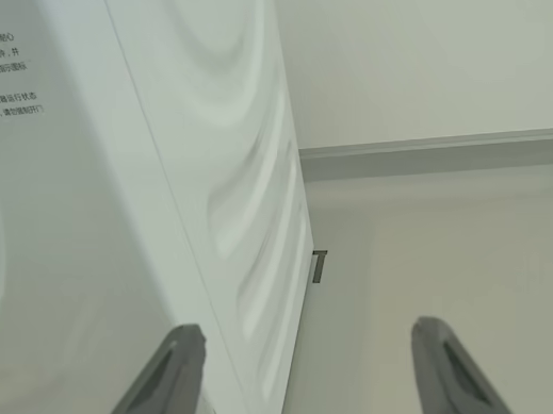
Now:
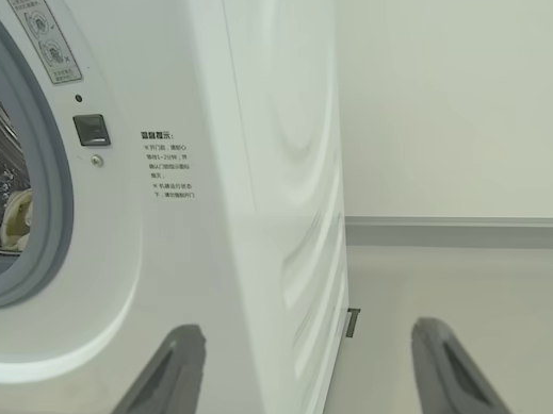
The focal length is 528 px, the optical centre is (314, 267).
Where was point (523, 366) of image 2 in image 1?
[510, 297]
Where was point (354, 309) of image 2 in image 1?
[320, 251]
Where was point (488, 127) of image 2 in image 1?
[454, 30]
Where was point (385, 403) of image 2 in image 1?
[360, 353]
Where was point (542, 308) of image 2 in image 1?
[527, 231]
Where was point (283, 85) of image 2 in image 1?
out of view
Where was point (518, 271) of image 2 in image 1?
[498, 194]
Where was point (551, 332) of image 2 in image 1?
[538, 257]
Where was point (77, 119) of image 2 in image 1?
out of view
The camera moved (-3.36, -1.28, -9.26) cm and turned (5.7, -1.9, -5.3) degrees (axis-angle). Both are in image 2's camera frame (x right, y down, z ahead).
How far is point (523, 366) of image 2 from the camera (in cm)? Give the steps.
Match in image 1: (510, 297)
Lens distortion: small
With the camera's turn undone = (510, 297) rotated by (-5.7, 1.9, 5.3) degrees = (527, 370)
Shift in x = 527 - 523 = 4 px, too small to triangulate
Estimated depth ~ 76.9 cm
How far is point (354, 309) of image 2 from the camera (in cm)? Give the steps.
Match in image 1: (320, 251)
Lens distortion: small
With the camera's turn undone = (320, 251) rotated by (-5.7, 1.9, 5.3) degrees = (337, 305)
Shift in x = 337 - 354 = -17 px
Pixels from centre = 337 - 314 = 23 px
Depth = (focal length * move right - pixels from centre * move ahead) / shift = (528 * (-3.36) - 23 * (-9.26)) / (-17) = (-1774.08 - (-212.98)) / (-17) = -1561.1 / (-17) = 91.8 cm
